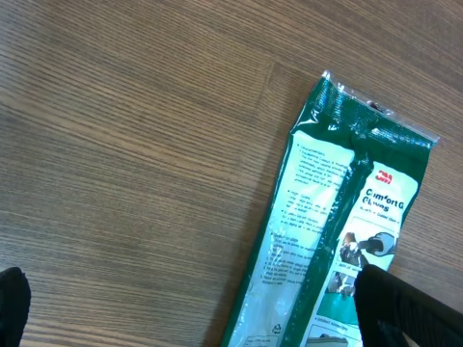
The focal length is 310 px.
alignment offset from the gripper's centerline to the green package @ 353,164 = 126 millimeters right, 27 millimeters down
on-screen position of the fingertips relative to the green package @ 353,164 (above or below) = below
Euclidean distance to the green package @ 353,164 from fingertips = 197 millimeters
